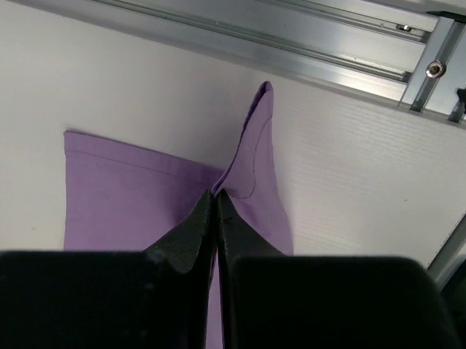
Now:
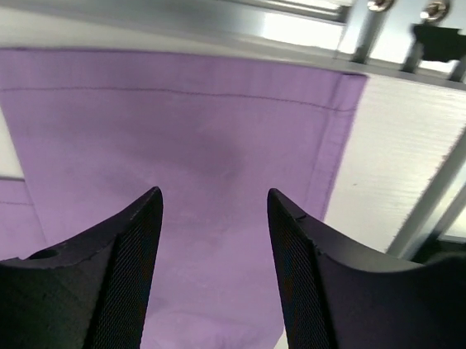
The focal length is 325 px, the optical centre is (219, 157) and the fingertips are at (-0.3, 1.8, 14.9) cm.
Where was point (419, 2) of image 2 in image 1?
[463, 75]
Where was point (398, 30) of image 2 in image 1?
[446, 92]
